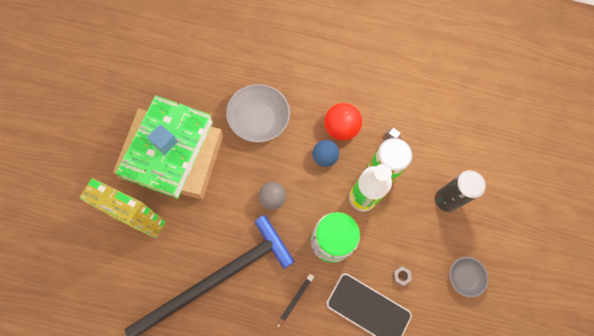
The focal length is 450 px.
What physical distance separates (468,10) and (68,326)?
1130 mm

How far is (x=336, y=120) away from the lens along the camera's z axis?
922mm

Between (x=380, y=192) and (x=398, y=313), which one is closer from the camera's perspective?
(x=380, y=192)

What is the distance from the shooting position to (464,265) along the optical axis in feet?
2.981

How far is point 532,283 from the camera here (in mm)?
909

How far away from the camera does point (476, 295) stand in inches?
34.51

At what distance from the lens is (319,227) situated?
820 mm

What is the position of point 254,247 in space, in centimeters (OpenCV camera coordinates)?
(-8.4, 15.7, 88.4)

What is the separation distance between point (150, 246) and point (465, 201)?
621mm

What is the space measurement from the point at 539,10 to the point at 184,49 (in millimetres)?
877

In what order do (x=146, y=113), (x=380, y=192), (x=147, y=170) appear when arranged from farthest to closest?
(x=146, y=113)
(x=147, y=170)
(x=380, y=192)

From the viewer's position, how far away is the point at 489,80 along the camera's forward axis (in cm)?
104.7

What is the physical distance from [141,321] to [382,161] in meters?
0.540

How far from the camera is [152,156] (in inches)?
34.25

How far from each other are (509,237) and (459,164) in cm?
18.4

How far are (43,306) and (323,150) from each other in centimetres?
61.9

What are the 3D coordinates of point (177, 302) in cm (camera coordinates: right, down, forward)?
(-22.5, 25.4, 84.0)

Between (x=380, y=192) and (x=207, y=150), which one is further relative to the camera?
(x=207, y=150)

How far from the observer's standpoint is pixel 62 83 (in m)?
0.991

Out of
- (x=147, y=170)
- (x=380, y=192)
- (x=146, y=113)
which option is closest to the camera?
(x=380, y=192)

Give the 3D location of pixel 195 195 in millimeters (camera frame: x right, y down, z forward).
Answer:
(-205, 56, 905)

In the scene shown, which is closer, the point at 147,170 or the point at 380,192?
the point at 380,192

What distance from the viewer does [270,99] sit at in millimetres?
990
